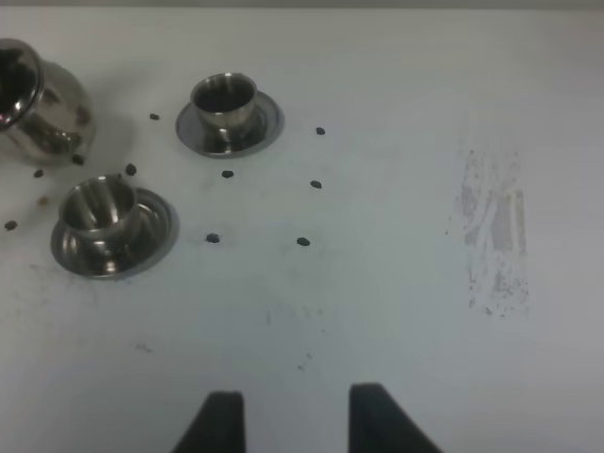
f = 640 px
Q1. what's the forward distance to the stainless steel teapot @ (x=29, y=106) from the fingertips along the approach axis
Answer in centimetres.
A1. 34.6 centimetres

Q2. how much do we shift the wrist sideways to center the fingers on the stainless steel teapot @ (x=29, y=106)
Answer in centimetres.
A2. 15.3 centimetres left

